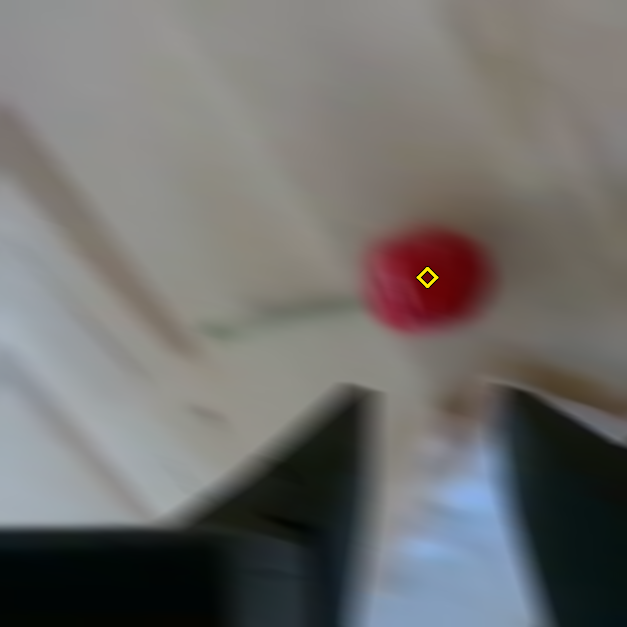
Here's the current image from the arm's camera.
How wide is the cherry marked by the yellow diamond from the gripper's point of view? Measured across, the cherry marked by the yellow diamond comes to 27 mm.
